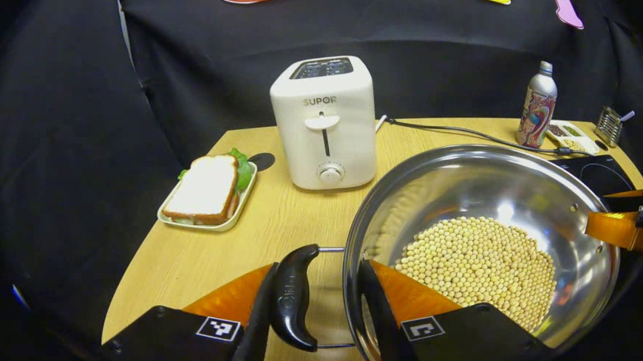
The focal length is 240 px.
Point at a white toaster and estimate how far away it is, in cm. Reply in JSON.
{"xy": [321, 91], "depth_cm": 23.2}
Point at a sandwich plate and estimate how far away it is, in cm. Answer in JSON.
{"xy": [226, 226], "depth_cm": 26.1}
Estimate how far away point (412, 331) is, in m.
0.06
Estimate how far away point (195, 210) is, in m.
0.26
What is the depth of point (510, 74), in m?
0.47
